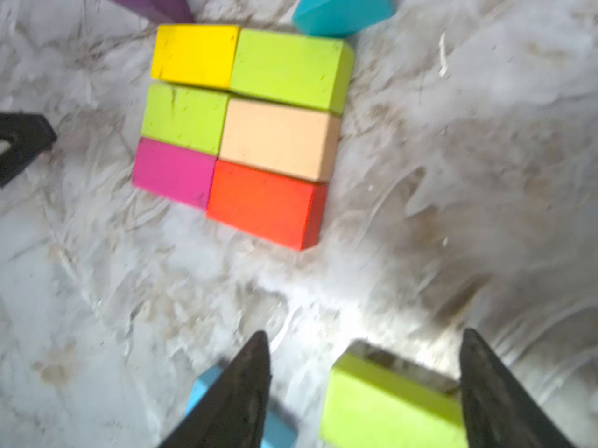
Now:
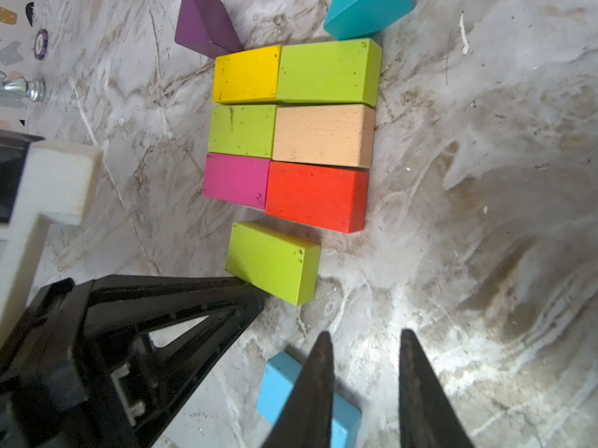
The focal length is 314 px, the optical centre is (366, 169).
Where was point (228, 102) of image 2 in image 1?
[171, 81]
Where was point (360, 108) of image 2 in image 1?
[325, 116]
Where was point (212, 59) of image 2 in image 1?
[153, 25]
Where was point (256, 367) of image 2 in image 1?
[184, 378]
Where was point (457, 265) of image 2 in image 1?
[411, 294]
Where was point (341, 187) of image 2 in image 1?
[296, 200]
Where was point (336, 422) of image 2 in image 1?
[267, 441]
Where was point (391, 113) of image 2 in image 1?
[358, 125]
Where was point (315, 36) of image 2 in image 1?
[281, 22]
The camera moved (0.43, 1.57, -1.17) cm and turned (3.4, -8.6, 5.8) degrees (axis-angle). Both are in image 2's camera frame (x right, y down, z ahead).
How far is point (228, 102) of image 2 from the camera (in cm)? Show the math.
Match in image 1: (171, 81)
Lens distortion: small
Corrected for the turn = (171, 81) rotated by (-3.4, 8.6, -5.8) degrees = (227, 123)
Disparity in y = 123 - 102 = 21 px
Pixels from centre = 123 - 169 = -46 px
Depth = (focal length * move down - pixels from centre * move ahead) / disparity = (314 * 1.57 - (-46) * (-1.17)) / 21 = (492.98 - 53.82) / 21 = 439.16 / 21 = 20.9 cm
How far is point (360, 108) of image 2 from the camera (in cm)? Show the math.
Match in image 1: (325, 116)
Lens distortion: small
Corrected for the turn = (325, 116) rotated by (-3.4, 8.6, -5.8) degrees = (368, 137)
Disparity in y = 137 - 108 = 29 px
Pixels from centre = 137 - 169 = -32 px
Depth = (focal length * move down - pixels from centre * move ahead) / disparity = (314 * 1.57 - (-32) * (-1.17)) / 29 = (492.98 - 37.44) / 29 = 455.54 / 29 = 15.7 cm
